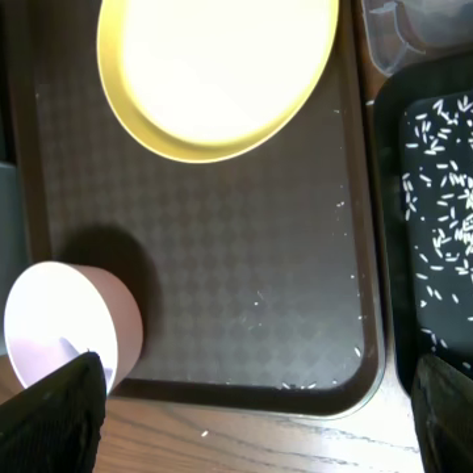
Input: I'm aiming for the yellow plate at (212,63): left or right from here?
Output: Left.
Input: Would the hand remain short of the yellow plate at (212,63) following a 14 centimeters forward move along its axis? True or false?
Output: True.
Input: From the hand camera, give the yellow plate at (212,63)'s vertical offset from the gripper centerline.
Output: Up by 5.6 centimeters.
